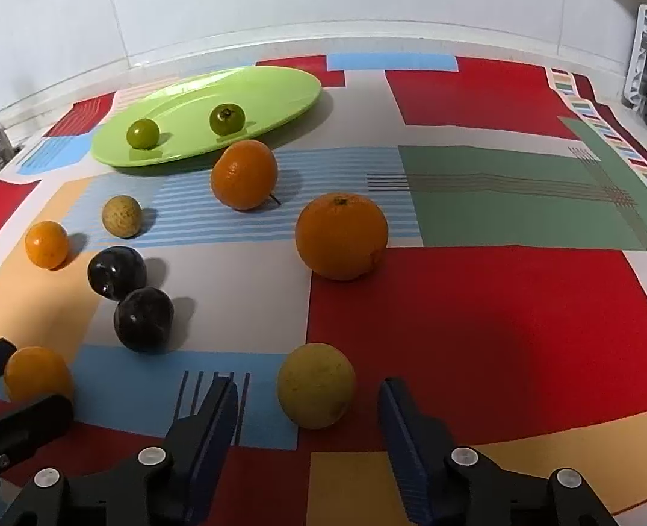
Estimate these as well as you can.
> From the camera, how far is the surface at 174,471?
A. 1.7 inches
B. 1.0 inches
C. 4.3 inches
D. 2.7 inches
D.
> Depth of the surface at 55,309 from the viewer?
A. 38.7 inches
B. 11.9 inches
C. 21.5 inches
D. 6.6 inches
D.
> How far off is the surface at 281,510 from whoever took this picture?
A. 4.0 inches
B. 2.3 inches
A.
